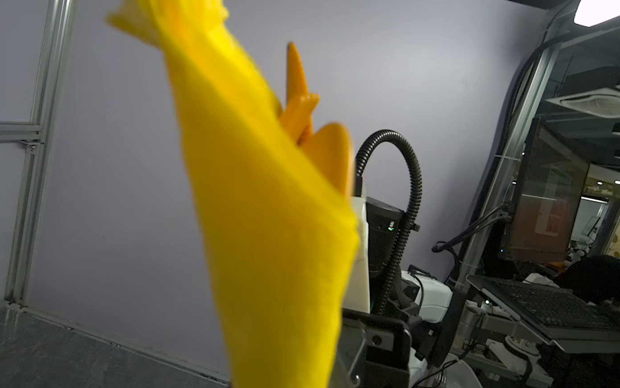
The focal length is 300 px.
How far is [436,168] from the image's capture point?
2.337 feet

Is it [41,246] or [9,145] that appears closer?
[9,145]

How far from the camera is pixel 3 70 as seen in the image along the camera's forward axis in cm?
54.3

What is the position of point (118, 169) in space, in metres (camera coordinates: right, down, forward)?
(-0.460, -0.056, 0.681)

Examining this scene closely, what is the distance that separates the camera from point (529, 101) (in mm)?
665

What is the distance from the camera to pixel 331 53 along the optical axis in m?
0.665

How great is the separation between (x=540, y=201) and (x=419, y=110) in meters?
0.275

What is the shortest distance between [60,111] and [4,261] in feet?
1.198

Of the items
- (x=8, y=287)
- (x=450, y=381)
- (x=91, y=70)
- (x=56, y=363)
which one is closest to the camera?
(x=56, y=363)

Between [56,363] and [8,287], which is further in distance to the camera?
[8,287]

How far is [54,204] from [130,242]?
0.686ft

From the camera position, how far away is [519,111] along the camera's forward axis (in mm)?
668

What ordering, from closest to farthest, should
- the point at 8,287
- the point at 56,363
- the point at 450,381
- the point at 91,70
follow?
the point at 56,363 → the point at 91,70 → the point at 8,287 → the point at 450,381

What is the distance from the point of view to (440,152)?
0.707m

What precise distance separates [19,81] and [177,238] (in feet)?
1.511

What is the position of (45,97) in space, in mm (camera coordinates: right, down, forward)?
(-607, -207, 630)

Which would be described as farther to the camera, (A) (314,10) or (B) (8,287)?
(B) (8,287)

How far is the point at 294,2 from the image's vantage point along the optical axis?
2.116 feet

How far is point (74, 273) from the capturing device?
0.713 m

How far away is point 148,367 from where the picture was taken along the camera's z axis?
65.7 centimetres

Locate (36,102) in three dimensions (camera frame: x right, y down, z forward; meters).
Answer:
(-0.629, -0.197, 0.629)

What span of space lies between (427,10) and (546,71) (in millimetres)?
269

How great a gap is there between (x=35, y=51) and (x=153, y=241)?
47.1cm
